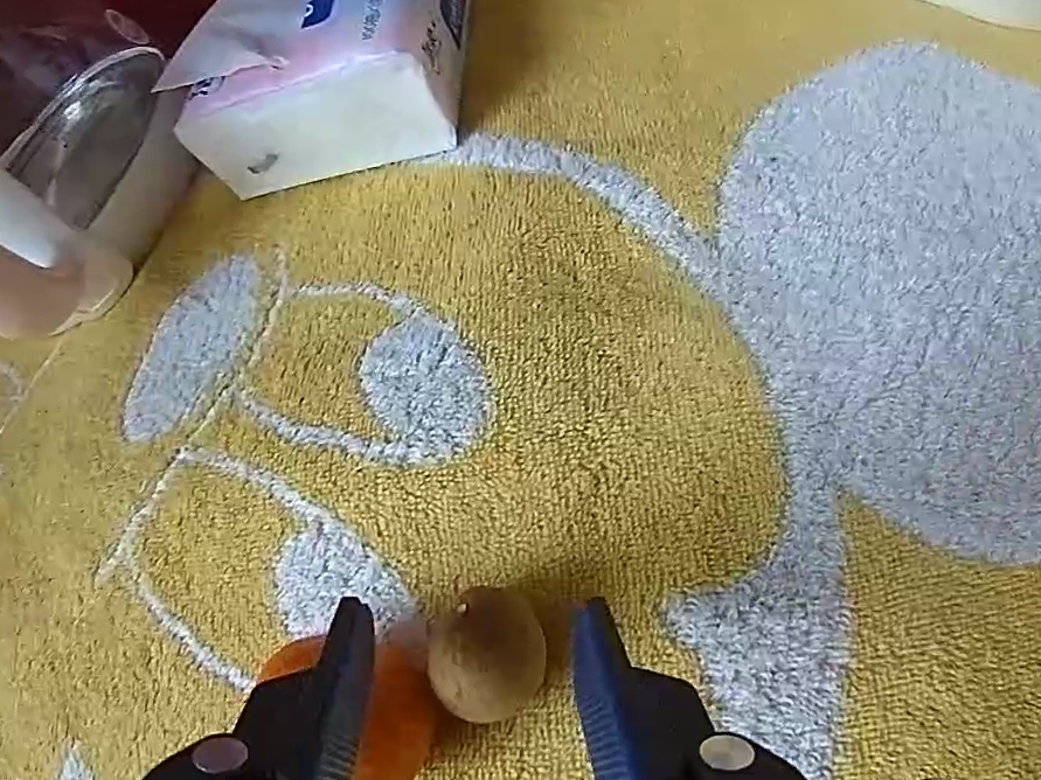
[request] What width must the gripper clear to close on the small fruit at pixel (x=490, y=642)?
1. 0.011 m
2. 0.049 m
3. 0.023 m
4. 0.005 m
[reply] 3
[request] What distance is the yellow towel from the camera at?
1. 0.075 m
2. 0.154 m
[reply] 2
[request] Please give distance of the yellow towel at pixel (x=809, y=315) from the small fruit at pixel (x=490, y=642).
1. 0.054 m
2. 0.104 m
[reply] 2
